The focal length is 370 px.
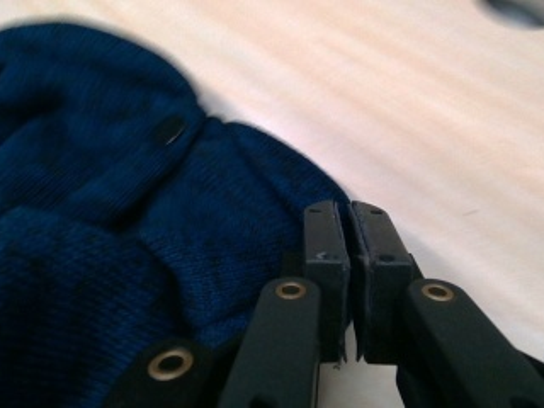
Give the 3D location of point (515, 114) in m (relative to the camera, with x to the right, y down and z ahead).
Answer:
(0.107, -0.039, 0.151)

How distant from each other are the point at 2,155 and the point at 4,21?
10.7 cm

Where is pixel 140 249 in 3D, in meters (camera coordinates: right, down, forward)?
(-0.036, 0.012, 0.104)

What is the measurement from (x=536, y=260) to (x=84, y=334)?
0.14m

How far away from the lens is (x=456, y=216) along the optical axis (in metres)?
0.13

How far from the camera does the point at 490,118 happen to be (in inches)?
5.96

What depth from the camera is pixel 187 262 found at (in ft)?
0.33

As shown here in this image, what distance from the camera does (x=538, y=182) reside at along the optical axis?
0.14 metres

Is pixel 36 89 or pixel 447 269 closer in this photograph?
pixel 447 269

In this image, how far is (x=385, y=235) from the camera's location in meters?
0.08

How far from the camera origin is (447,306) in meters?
0.06

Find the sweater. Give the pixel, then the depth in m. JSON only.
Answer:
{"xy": [73, 194], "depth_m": 0.125}

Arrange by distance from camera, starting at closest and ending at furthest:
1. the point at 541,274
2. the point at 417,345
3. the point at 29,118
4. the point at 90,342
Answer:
the point at 417,345, the point at 90,342, the point at 541,274, the point at 29,118

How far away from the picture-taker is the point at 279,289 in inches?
2.78

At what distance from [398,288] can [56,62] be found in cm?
16.6

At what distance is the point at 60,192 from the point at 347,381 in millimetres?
108

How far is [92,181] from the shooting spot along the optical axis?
0.420 feet

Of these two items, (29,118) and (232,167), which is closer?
(232,167)
